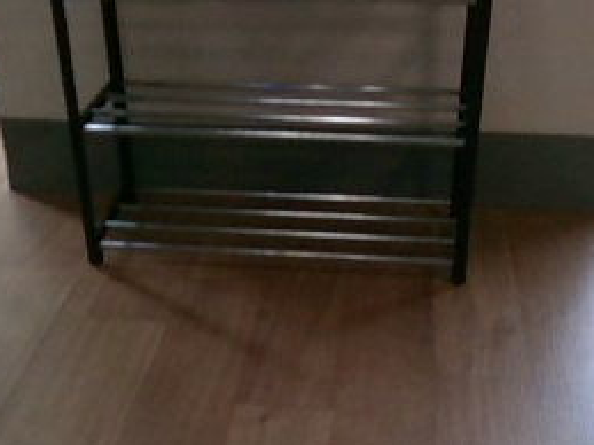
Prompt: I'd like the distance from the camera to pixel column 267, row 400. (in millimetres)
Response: 936 mm

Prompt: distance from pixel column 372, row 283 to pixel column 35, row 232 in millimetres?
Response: 474 mm

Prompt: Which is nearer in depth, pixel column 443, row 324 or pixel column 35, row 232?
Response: Pixel column 443, row 324

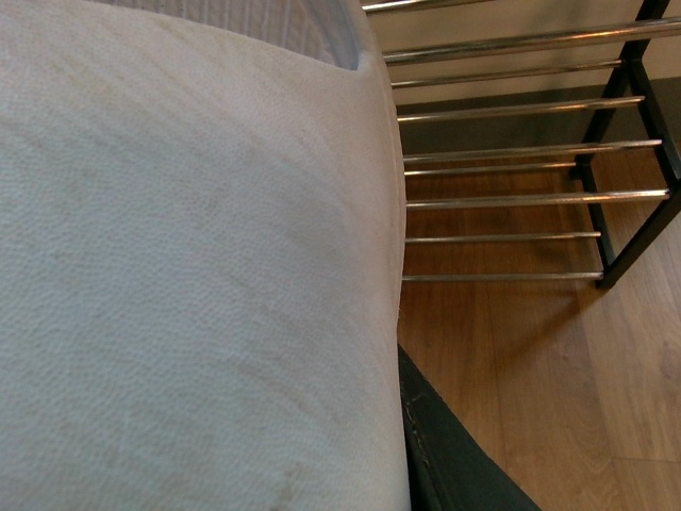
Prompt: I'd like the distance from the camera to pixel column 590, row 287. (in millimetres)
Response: 537 mm

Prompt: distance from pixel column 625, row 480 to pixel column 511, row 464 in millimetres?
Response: 112 mm

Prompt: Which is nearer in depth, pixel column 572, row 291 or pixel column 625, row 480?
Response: Pixel column 625, row 480

